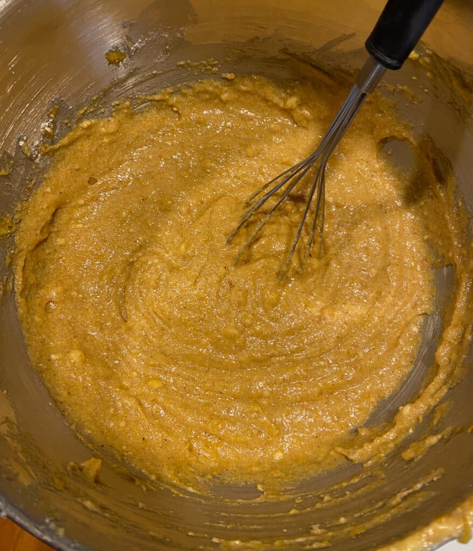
The whisk head has a depth from the camera of 26.9cm.
